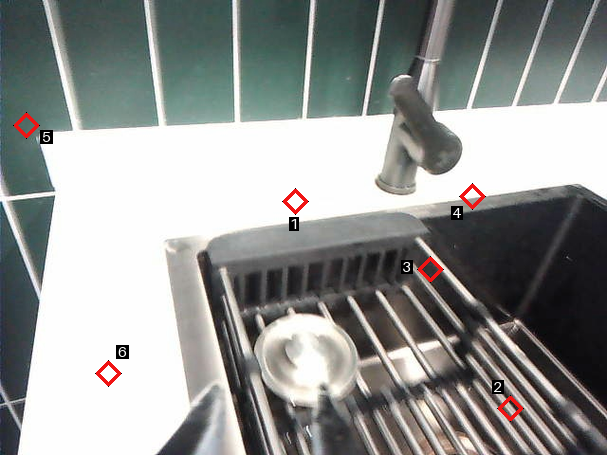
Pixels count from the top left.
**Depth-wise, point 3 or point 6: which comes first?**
point 6

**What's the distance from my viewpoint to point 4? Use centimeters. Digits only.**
49.5

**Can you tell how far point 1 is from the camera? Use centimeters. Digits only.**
44.8

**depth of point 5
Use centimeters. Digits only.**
39.3

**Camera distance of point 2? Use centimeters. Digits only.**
32.7

